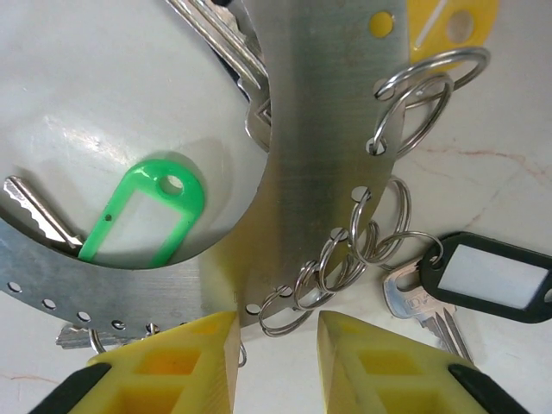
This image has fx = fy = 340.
Is 'go left' good advice for getting the gripper to the key at x=412, y=302, judging by the camera view? No
Suppose a coordinate system puts the key at x=412, y=302 at a lower x than the black-framed tag at x=537, y=312. Toward which image side, left or right, does x increase? Right
